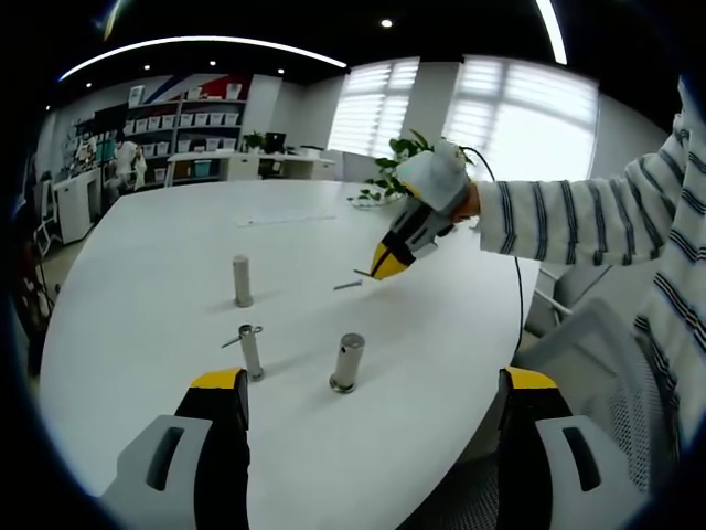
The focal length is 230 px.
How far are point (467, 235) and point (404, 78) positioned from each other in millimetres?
3187

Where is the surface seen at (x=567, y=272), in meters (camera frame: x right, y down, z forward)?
(1.264, 0.014, 1.091)

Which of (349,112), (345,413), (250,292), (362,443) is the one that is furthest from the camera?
(349,112)

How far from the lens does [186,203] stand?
541 millimetres

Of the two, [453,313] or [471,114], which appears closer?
[453,313]

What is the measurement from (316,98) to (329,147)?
60.79 inches

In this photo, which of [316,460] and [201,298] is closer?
[316,460]

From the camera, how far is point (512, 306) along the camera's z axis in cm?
44.0

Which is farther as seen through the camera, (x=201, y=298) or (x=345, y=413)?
(x=201, y=298)

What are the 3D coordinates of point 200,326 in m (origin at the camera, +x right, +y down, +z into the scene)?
(-0.198, 0.066, 0.218)

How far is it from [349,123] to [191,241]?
407.8 centimetres

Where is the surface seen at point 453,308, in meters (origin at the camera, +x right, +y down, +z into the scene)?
(0.148, 0.067, 0.384)

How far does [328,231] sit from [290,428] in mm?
468

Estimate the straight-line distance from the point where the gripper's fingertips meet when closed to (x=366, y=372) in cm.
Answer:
12.7

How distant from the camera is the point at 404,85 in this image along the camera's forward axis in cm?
262.7

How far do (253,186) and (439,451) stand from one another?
101.7 centimetres

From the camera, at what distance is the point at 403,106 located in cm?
274.0

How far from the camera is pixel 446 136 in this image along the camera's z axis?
2.357 metres

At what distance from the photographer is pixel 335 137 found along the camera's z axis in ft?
12.683

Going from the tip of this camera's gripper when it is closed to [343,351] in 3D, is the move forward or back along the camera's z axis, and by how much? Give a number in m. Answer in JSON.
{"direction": "forward", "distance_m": 0.066}

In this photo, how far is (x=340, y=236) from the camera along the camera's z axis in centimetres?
54.9

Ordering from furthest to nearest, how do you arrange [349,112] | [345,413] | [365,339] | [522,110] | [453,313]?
1. [349,112]
2. [522,110]
3. [453,313]
4. [365,339]
5. [345,413]

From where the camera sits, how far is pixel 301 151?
3442mm

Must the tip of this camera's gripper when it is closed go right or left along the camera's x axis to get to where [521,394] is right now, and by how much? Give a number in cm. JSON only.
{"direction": "right", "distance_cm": 6.1}

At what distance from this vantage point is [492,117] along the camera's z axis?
1897mm

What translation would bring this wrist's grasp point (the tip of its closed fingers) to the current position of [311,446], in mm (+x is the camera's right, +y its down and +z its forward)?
(-50, 86, 32)

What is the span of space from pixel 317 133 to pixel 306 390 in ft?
16.779
